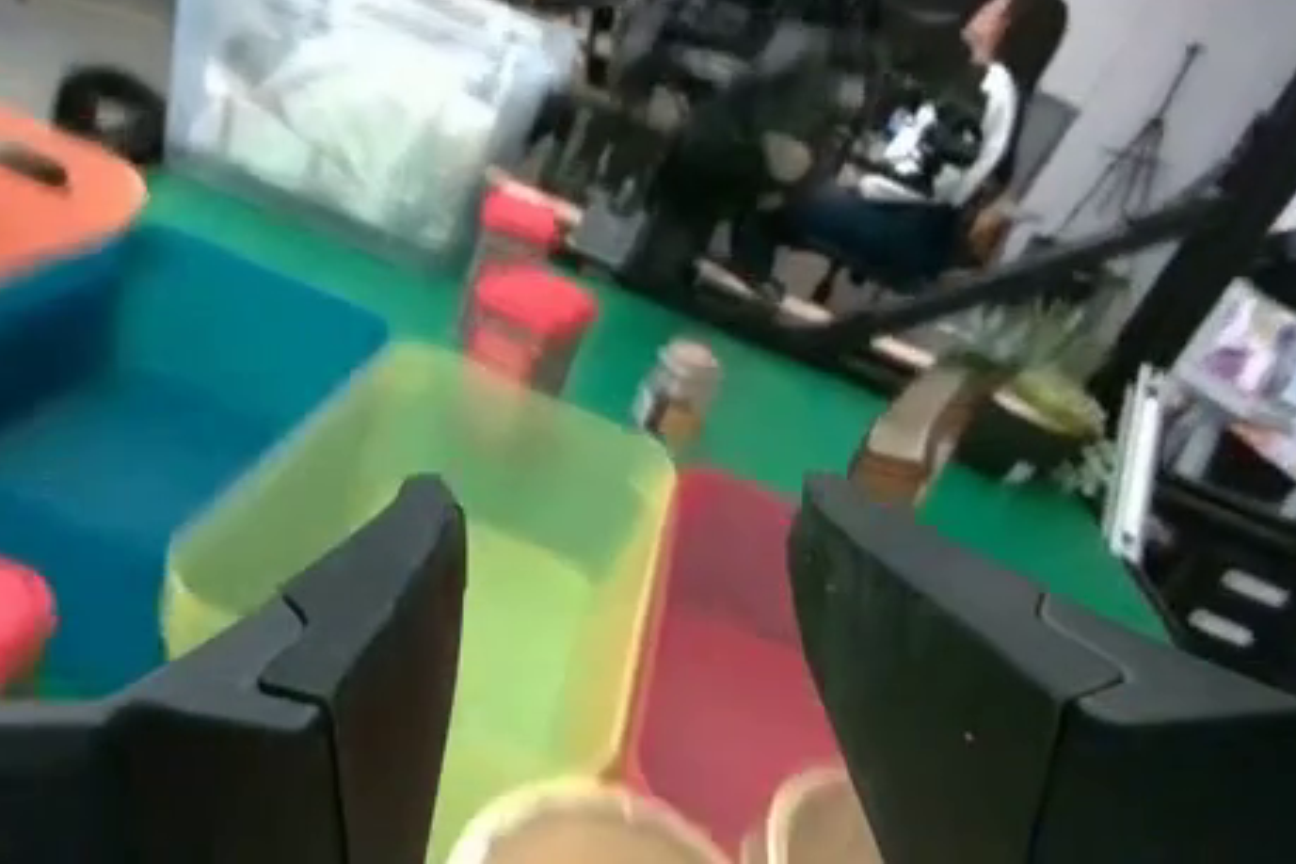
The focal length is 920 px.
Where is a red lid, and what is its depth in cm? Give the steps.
Location: (535, 297)
Edges: (482, 276), (587, 323)
Span in the image = sqrt((587 - 482)^2 + (323 - 276)^2) = 115 px
True span: about 5.7 cm
Distance = focal length * true span / span in the image = 920 * 5.7 / 115 = 45.6 cm
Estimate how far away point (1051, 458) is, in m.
0.707
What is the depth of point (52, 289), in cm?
38.1
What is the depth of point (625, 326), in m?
0.772
